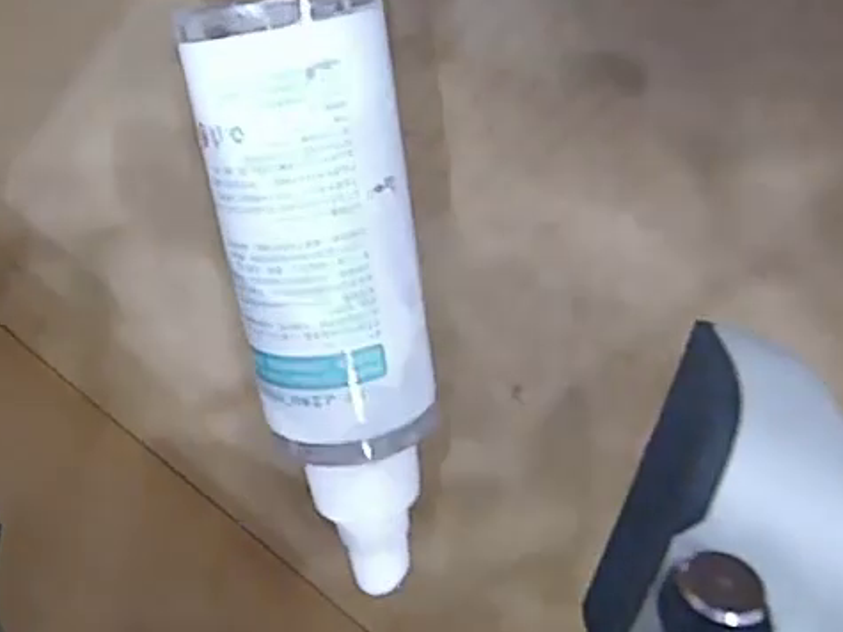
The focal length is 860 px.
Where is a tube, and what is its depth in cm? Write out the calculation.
Location: (302, 222)
Edges: (239, 306), (419, 274)
Size in the image = sqrt((419 - 239)^2 + (306 - 274)^2) = 183 px
Actual size ≈ 3.8 cm
Distance from the camera = focal length * actual size / size in the image = 860 * 3.8 / 183 = 17.9 cm
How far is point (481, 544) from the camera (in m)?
0.234
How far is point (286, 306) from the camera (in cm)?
17.2
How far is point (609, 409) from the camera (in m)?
0.213
